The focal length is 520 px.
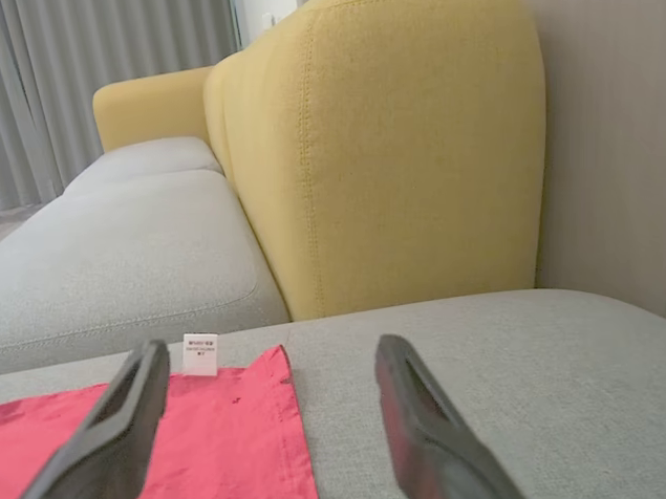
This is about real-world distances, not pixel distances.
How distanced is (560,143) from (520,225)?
10.2 centimetres

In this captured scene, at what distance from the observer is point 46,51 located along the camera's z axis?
329.9 centimetres

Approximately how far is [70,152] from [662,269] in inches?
146.38

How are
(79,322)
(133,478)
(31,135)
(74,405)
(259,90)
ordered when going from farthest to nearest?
1. (31,135)
2. (259,90)
3. (79,322)
4. (74,405)
5. (133,478)

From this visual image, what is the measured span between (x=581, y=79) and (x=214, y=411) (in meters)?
0.53

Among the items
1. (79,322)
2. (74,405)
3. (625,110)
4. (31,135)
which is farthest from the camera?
(31,135)

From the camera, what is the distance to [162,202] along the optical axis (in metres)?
1.10

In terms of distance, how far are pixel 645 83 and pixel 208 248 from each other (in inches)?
22.44

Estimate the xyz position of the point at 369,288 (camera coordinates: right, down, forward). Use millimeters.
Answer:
(42, 48, 626)

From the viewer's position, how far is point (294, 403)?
0.33m

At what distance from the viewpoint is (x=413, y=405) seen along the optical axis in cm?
8.9

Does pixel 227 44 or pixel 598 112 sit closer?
pixel 598 112

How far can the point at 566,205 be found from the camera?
659 mm

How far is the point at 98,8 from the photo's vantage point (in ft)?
10.91

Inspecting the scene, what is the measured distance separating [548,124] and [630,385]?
1.294ft

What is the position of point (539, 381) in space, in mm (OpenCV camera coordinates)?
(139, 90, 362)

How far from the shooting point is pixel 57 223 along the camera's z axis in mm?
1039

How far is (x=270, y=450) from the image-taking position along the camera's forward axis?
0.29m

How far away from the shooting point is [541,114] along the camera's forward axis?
62.7 cm

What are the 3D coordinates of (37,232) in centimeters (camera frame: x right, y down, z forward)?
(-60.0, -3.9, 99.2)

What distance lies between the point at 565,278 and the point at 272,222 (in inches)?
15.19

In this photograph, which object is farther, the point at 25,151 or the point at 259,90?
the point at 25,151

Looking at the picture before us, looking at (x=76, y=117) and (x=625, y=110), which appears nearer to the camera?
(x=625, y=110)
